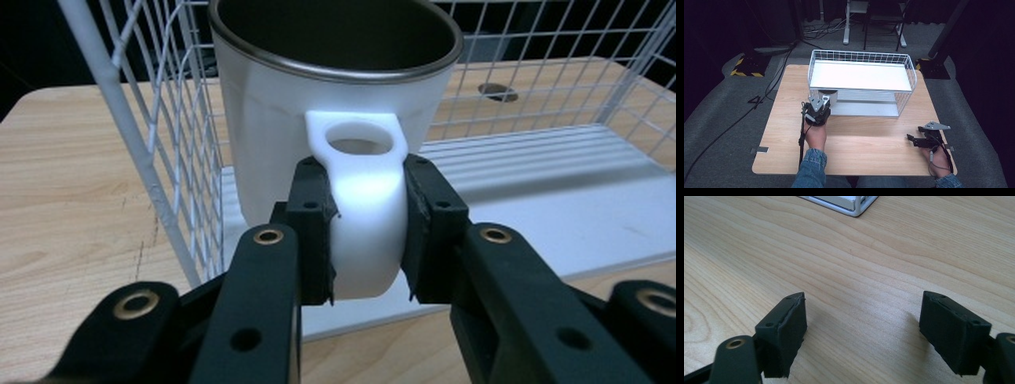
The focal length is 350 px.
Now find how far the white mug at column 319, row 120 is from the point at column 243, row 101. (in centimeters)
3.2cm
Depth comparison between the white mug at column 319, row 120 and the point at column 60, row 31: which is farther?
The point at column 60, row 31
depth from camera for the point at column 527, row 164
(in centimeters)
30.9cm
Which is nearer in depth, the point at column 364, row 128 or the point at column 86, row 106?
The point at column 364, row 128
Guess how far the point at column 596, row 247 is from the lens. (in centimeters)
24.6cm
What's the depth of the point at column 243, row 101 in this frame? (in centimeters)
12.1cm
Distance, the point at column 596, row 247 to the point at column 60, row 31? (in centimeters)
150.4cm
